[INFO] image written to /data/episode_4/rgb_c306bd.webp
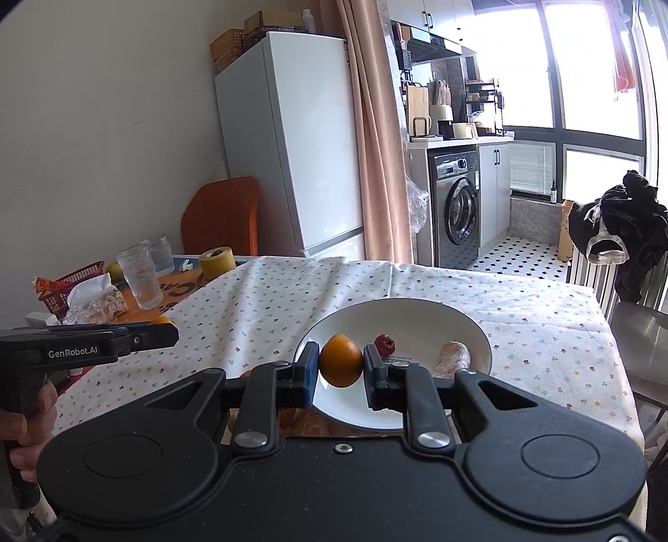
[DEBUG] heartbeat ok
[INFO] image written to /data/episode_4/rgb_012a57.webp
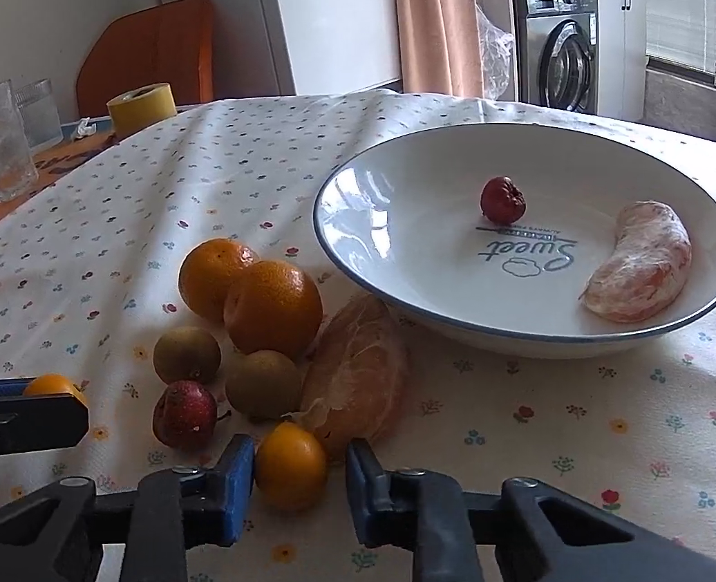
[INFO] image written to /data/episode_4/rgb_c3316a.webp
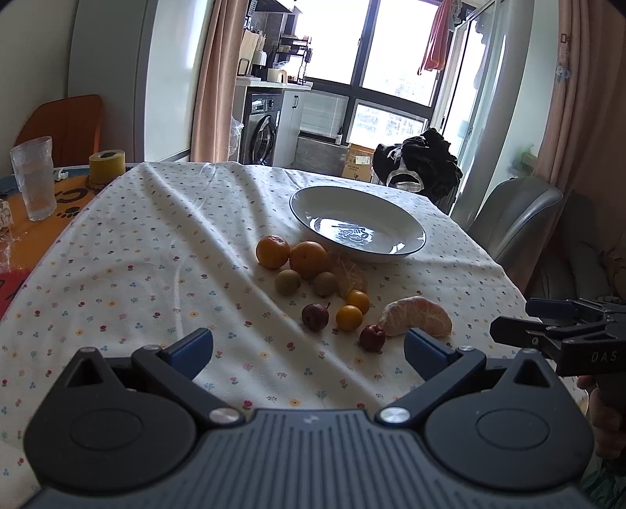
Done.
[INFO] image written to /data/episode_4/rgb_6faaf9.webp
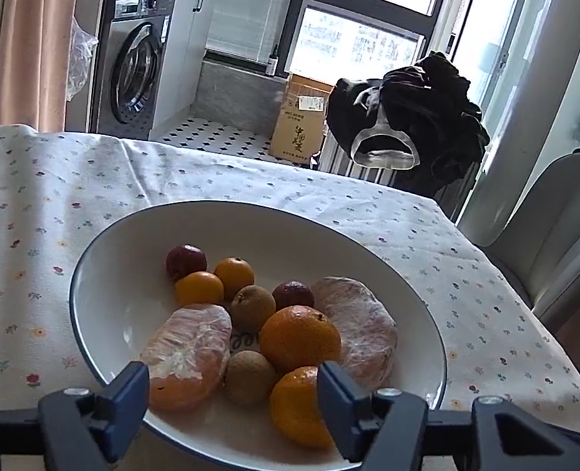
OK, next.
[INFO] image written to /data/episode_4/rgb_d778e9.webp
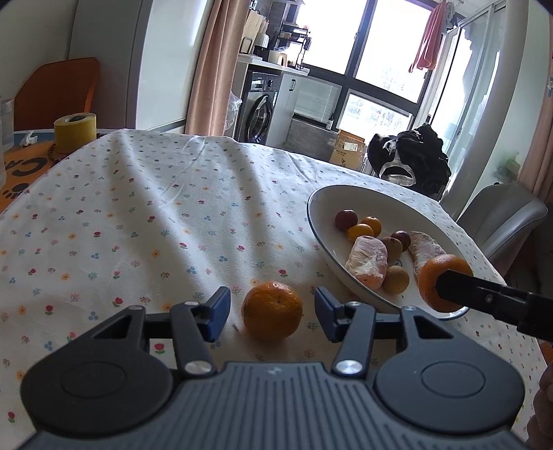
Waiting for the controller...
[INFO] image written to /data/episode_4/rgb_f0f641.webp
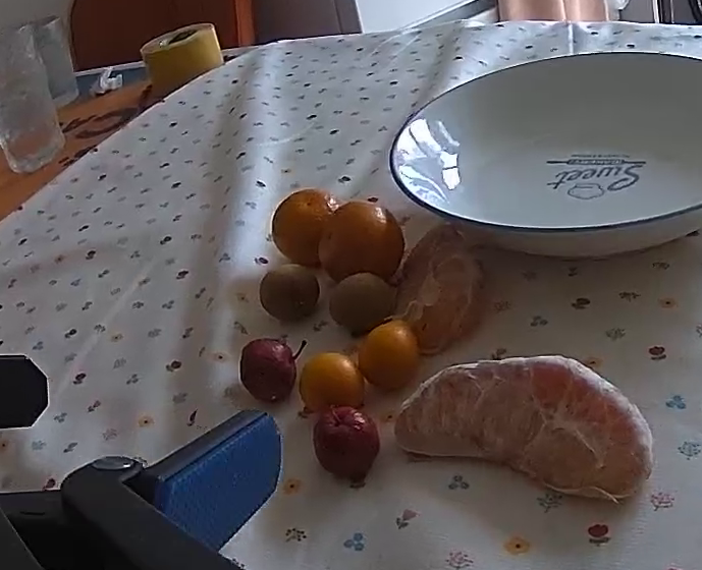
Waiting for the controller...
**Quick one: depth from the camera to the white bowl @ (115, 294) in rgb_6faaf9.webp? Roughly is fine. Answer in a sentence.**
From where the picture was taken, the white bowl @ (115, 294) in rgb_6faaf9.webp is about 24 cm away.

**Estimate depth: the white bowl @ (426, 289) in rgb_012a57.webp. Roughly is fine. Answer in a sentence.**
The camera sees the white bowl @ (426, 289) in rgb_012a57.webp at a depth of 24 cm.

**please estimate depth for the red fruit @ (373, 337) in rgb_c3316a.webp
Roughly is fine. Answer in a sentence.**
Seen from the camera, the red fruit @ (373, 337) in rgb_c3316a.webp lies at a depth of 26 cm.

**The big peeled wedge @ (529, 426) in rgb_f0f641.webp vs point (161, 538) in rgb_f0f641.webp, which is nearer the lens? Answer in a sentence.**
Of point (161, 538) in rgb_f0f641.webp and the big peeled wedge @ (529, 426) in rgb_f0f641.webp, the one nearer the lens is point (161, 538) in rgb_f0f641.webp.

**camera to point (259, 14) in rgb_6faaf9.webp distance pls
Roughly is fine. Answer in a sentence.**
The camera is separated from point (259, 14) in rgb_6faaf9.webp by 263 cm.

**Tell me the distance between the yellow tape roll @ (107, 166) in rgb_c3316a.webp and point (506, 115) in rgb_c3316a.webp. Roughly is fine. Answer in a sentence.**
The yellow tape roll @ (107, 166) in rgb_c3316a.webp and point (506, 115) in rgb_c3316a.webp are 156 cm apart.

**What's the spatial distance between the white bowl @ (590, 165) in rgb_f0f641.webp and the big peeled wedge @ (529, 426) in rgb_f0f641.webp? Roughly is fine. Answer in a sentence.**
Measured in 3D, the distance from the white bowl @ (590, 165) in rgb_f0f641.webp to the big peeled wedge @ (529, 426) in rgb_f0f641.webp is 20 cm.

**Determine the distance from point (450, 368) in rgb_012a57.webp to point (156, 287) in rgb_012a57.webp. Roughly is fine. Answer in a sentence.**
The Euclidean distance from point (450, 368) in rgb_012a57.webp to point (156, 287) in rgb_012a57.webp measures 16 cm.

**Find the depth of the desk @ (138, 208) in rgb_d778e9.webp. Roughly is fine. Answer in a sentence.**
The camera sees the desk @ (138, 208) in rgb_d778e9.webp at a depth of 23 cm.

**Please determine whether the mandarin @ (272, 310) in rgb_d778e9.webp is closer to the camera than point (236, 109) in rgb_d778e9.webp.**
Yes.

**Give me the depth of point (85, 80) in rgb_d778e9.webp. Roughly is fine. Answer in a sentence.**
Point (85, 80) in rgb_d778e9.webp sits 63 cm from the camera.

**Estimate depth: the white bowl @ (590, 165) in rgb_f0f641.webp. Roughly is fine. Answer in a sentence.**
The camera is separated from the white bowl @ (590, 165) in rgb_f0f641.webp by 40 cm.

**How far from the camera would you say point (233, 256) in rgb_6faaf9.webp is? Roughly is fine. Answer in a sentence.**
In camera coordinates, point (233, 256) in rgb_6faaf9.webp has a depth of 31 cm.

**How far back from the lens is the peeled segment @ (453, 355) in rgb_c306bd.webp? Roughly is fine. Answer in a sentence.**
The camera depth at the peeled segment @ (453, 355) in rgb_c306bd.webp is 31 cm.

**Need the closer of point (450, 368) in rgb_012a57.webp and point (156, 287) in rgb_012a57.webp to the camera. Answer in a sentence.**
Depth-wise, of point (450, 368) in rgb_012a57.webp and point (156, 287) in rgb_012a57.webp, the nearer is point (450, 368) in rgb_012a57.webp.

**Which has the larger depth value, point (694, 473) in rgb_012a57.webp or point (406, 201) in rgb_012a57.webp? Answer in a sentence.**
Given point (694, 473) in rgb_012a57.webp and point (406, 201) in rgb_012a57.webp, the farther one from the lens is point (406, 201) in rgb_012a57.webp.

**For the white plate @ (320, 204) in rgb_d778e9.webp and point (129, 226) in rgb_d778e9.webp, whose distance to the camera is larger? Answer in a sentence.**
Measured from the camera, the farther of the white plate @ (320, 204) in rgb_d778e9.webp and point (129, 226) in rgb_d778e9.webp is the white plate @ (320, 204) in rgb_d778e9.webp.

